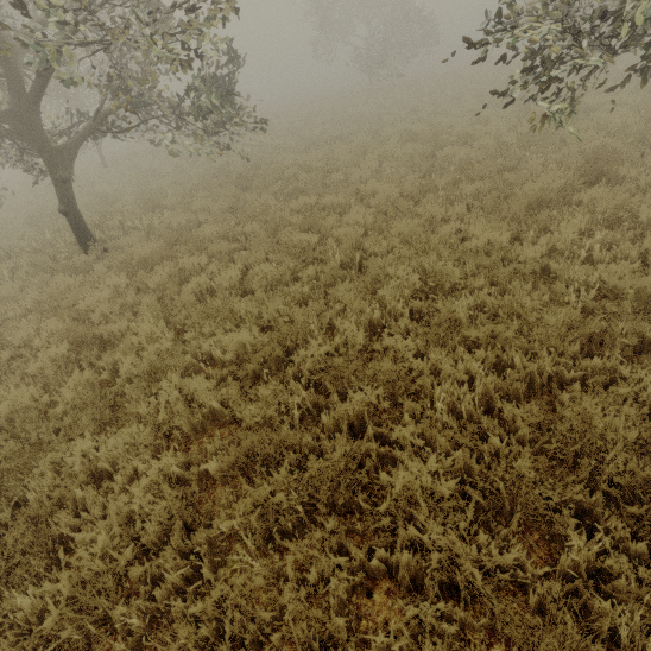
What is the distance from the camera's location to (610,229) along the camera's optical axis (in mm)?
5694

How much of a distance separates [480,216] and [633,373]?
414 centimetres

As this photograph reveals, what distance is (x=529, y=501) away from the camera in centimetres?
292

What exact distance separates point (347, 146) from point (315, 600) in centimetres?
1387

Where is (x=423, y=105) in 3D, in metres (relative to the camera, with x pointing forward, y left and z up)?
(18.77, -4.74, 10.81)

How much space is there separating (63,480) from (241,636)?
244cm

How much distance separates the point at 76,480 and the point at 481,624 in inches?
141

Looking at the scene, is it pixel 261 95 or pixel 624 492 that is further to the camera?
pixel 261 95

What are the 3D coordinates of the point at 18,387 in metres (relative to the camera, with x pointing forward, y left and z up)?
(5.37, 4.53, -0.91)

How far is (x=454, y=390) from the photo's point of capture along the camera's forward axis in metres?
3.80

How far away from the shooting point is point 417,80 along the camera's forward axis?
104ft

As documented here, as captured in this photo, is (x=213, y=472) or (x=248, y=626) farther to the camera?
(x=213, y=472)

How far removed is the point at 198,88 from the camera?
9.11m

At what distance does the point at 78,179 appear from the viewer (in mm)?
21173

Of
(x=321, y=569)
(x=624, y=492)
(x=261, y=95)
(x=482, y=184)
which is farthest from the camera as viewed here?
(x=261, y=95)

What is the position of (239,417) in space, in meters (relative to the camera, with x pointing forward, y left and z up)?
(4.03, 0.93, -0.98)

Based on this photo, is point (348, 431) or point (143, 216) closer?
point (348, 431)

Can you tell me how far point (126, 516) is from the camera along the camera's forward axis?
10.8ft

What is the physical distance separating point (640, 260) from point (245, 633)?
633cm

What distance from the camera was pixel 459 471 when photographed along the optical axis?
3.23 metres

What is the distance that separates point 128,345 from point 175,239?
4.45 meters

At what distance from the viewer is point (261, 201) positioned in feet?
32.6

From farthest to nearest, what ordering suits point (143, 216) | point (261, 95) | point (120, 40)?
point (261, 95), point (143, 216), point (120, 40)
